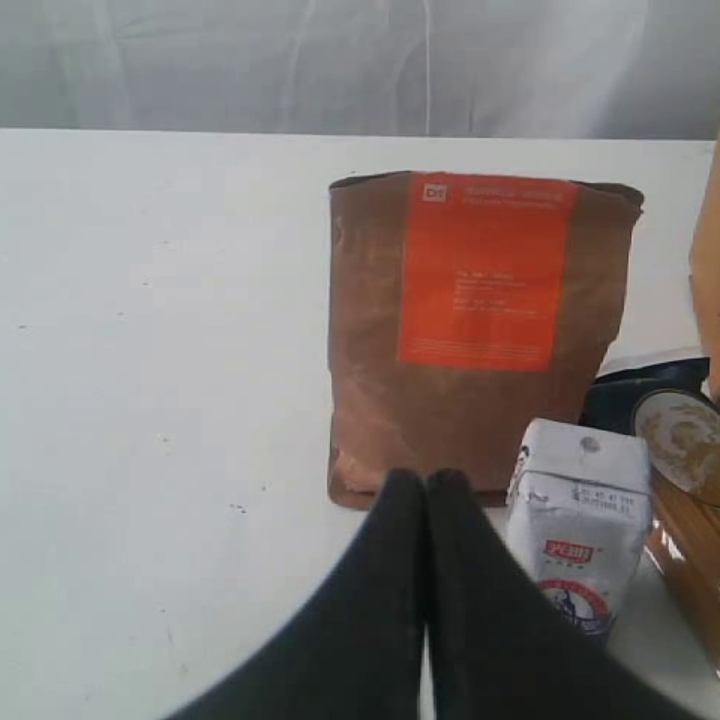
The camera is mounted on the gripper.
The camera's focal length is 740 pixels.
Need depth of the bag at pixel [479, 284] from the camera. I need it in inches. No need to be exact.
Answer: 12
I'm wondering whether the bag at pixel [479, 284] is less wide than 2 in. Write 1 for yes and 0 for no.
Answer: 0
